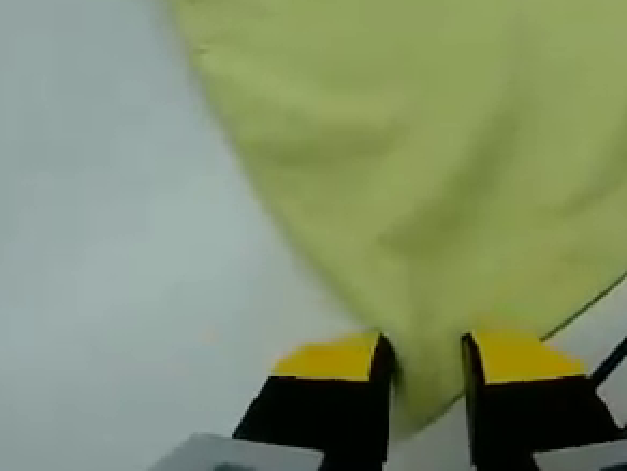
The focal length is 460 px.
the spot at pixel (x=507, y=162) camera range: 0.129 metres
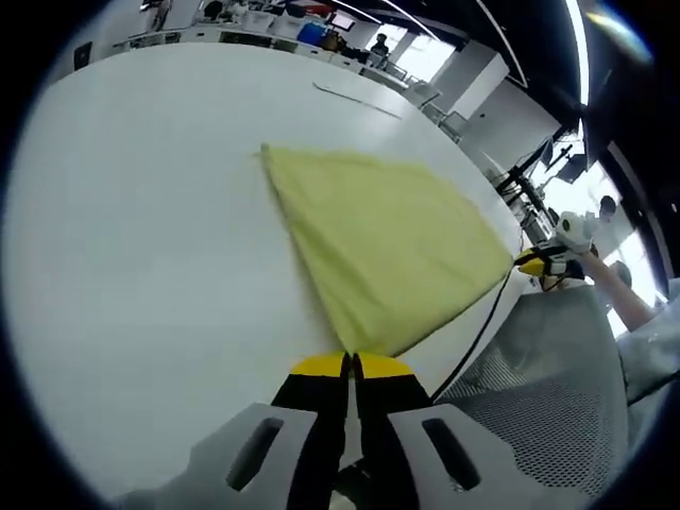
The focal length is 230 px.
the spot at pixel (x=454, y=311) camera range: 0.191 metres
